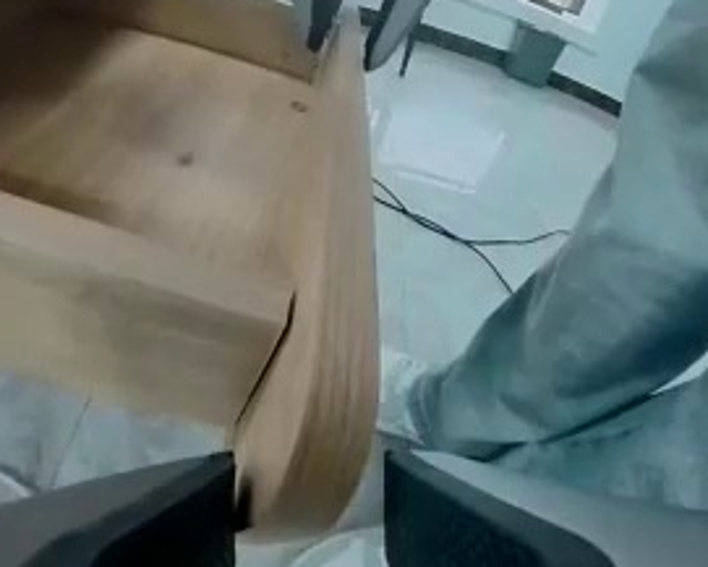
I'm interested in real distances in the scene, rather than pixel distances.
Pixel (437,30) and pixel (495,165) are 1.304 m apart.
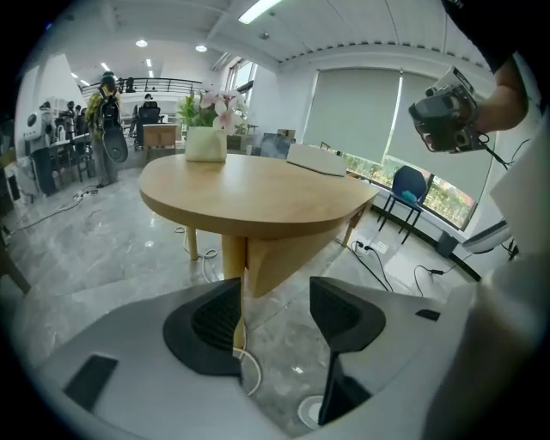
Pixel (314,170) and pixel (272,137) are 2.475 m apart.
